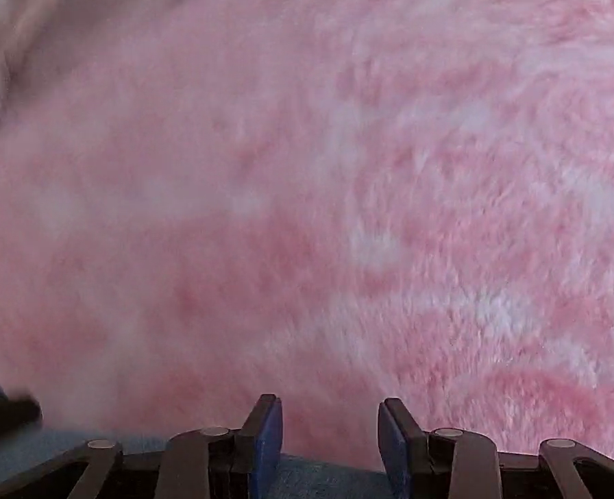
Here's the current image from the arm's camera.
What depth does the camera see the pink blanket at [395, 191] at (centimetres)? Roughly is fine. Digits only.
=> 25
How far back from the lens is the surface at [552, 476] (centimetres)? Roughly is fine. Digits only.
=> 7
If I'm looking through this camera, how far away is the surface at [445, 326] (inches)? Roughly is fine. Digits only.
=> 7
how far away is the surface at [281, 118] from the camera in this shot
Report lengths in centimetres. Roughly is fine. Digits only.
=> 34
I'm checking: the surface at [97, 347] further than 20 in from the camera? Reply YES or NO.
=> NO.
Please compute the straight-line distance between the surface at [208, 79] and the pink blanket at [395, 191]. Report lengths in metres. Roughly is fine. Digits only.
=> 0.25
